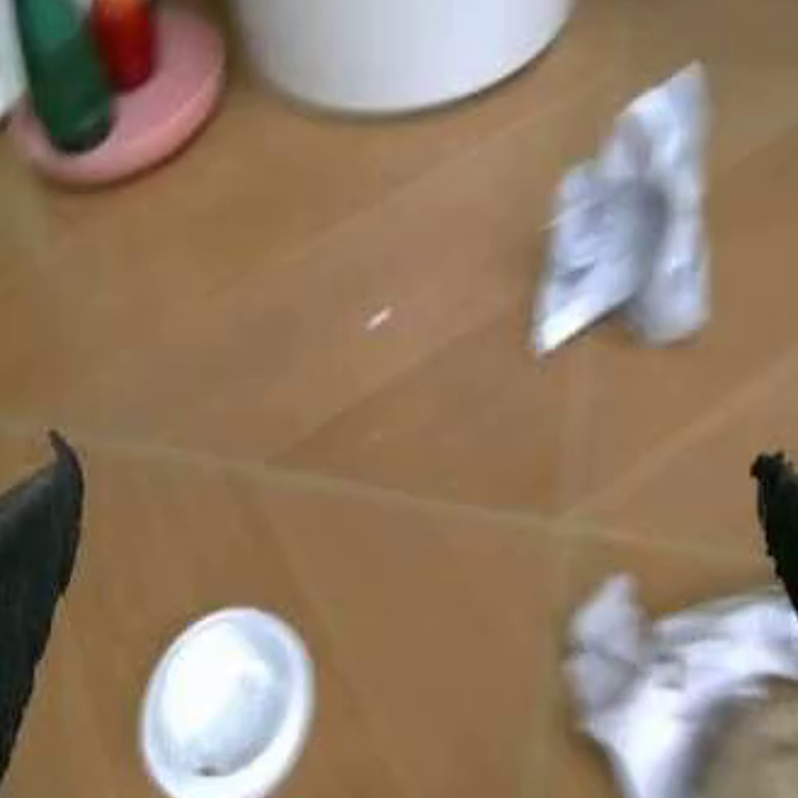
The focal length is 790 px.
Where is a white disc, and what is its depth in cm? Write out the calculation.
Position in the image: (224, 709)
Edge pixels: (141, 710), (311, 710)
Span in pixels = 311 − 141 = 170 px
Physical span ≈ 9.4 cm
Depth = focal length × physical span ÷ span in pixels = 790 × 9.4 ÷ 170 = 43.7 cm
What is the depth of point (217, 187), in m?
0.701
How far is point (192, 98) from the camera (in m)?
0.742
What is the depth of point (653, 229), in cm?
49.4
